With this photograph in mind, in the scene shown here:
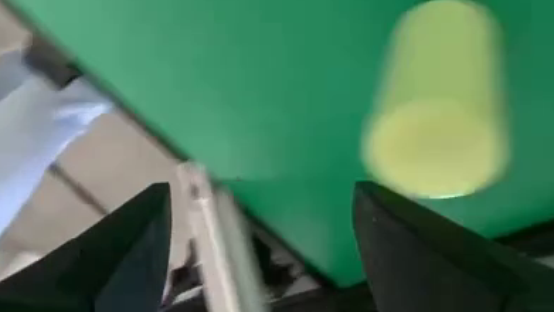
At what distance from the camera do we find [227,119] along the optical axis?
0.713 ft

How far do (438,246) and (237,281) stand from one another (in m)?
0.169

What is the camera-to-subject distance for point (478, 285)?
2.68 inches

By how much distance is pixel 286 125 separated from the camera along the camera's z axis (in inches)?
8.15

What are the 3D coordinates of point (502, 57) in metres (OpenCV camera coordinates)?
(0.071, -0.032, 0.155)

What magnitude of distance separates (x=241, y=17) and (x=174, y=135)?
82 mm

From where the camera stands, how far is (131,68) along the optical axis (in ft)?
0.706

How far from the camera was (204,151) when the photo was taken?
0.236 m

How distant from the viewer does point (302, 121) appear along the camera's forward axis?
20.2cm

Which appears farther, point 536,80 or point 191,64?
point 191,64

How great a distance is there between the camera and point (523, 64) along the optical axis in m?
0.154

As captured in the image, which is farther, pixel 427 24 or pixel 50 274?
pixel 427 24

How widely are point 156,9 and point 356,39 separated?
0.281ft

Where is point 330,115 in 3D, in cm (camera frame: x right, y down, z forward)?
(2.2, -1.7, 19.5)

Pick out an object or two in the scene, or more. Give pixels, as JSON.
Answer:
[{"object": "yellow cylinder", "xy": [438, 99]}]

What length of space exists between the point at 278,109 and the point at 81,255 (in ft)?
0.474

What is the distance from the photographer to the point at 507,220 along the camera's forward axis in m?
0.197

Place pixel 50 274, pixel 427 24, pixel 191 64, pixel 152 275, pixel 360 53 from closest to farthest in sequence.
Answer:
pixel 50 274, pixel 152 275, pixel 427 24, pixel 360 53, pixel 191 64
